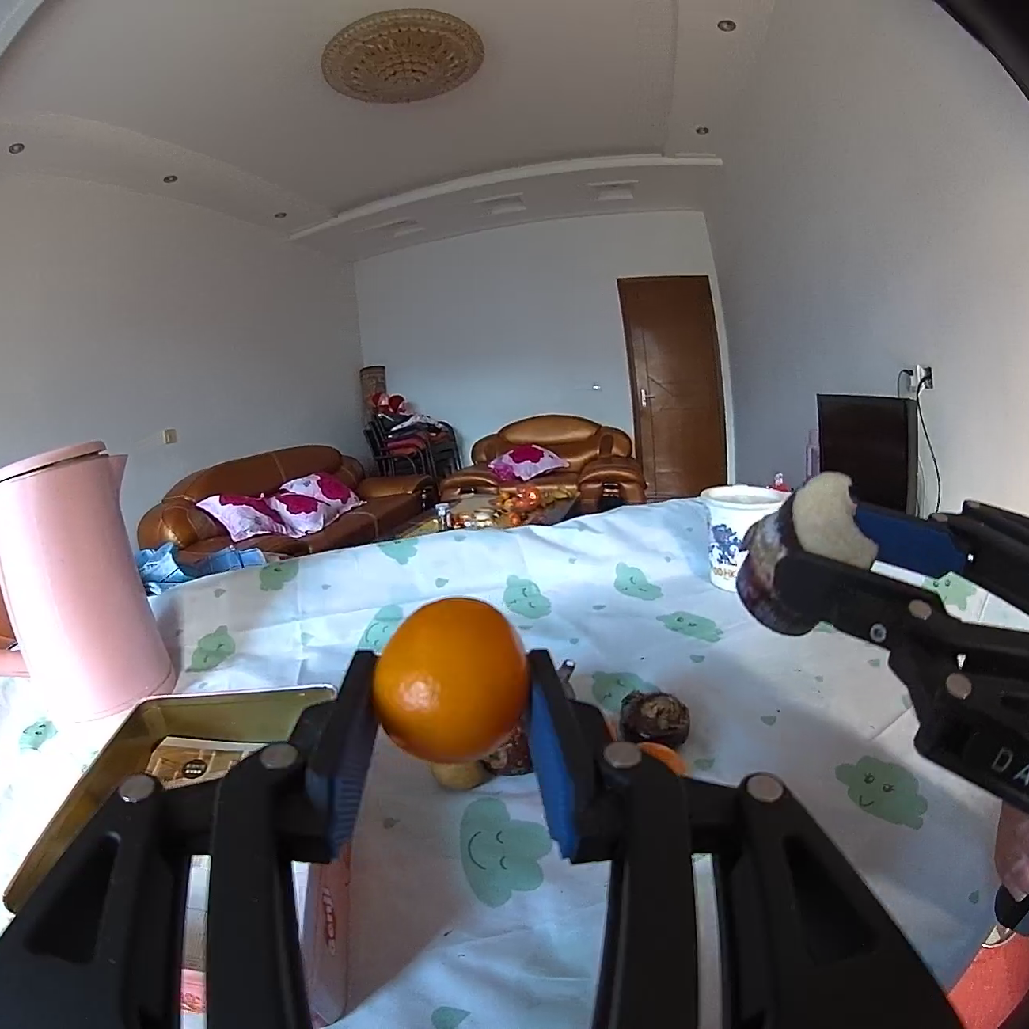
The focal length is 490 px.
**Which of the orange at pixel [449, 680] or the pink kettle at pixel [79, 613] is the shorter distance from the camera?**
the orange

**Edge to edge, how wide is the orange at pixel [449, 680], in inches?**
approximately 1.4 inches

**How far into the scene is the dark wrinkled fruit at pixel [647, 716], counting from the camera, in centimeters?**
approximately 24.7 centimeters

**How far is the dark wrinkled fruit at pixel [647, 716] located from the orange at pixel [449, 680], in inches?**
approximately 7.9 inches

